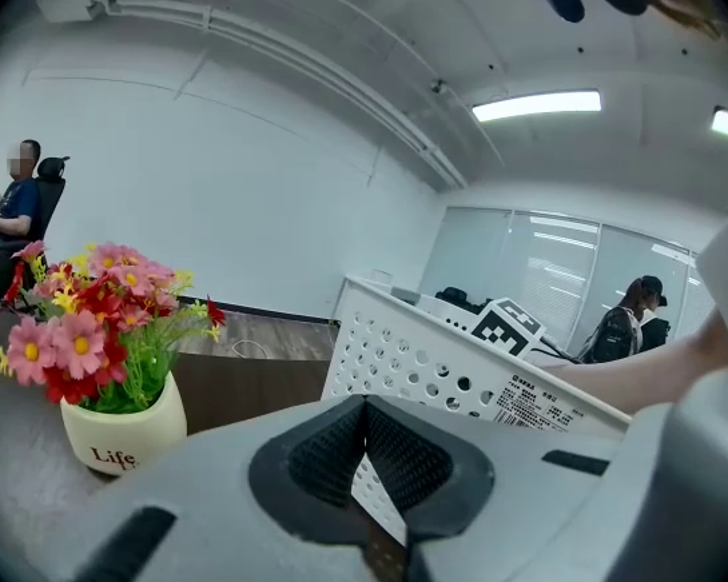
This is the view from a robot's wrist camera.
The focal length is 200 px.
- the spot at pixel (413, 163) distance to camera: 2.7 m
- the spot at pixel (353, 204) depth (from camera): 2.4 m
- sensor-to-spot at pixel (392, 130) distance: 2.1 m
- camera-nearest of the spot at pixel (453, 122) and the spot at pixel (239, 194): the spot at pixel (239, 194)
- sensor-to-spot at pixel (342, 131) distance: 2.1 m
